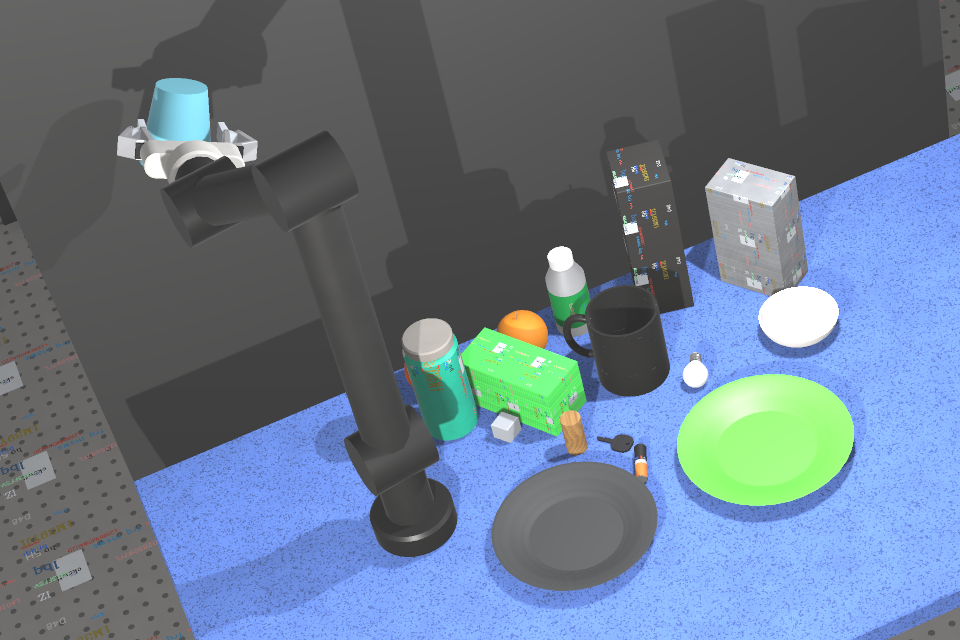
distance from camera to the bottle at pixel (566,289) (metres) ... 2.9
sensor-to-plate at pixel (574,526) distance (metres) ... 2.7
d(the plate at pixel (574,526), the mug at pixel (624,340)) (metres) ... 0.2
